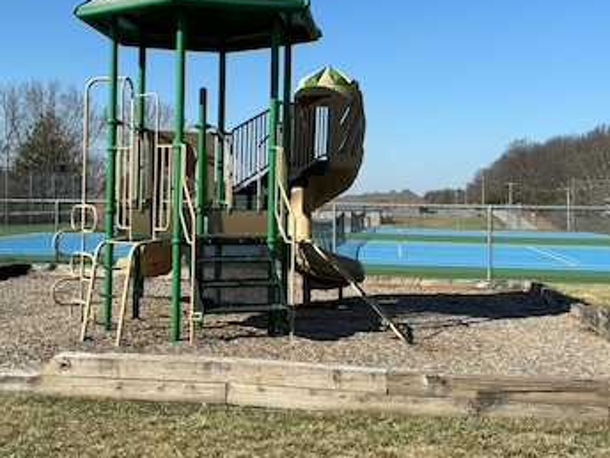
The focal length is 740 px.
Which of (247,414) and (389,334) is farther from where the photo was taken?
(389,334)

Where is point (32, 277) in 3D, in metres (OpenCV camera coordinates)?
(-4.90, 0.88, 12.98)

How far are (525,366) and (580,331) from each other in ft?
8.05

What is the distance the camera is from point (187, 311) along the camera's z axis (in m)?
8.89

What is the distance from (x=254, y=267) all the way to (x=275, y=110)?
1.63m

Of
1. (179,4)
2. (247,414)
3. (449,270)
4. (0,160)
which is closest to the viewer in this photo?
(247,414)

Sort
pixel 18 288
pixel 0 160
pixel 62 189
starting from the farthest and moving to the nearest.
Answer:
pixel 0 160 → pixel 62 189 → pixel 18 288

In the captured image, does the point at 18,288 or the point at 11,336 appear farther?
the point at 18,288

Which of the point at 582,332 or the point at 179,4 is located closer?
the point at 179,4

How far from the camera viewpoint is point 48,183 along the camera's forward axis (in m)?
37.4

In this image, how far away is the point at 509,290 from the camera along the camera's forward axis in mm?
13021

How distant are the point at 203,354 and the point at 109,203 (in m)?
1.92

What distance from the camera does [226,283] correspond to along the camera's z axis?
7.39m

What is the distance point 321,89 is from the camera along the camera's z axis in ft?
30.1

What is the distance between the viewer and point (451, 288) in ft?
42.7

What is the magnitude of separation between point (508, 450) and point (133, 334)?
4304 millimetres

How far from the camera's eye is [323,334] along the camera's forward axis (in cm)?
813

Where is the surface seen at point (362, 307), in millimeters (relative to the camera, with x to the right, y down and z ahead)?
(763, 1064, 10365)

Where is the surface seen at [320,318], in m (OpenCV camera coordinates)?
(0.17, 1.10, 9.32)

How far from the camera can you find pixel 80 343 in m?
7.05

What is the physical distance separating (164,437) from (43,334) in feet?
11.8

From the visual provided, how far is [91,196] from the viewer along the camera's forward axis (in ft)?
129

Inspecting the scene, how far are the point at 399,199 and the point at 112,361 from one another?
246 feet
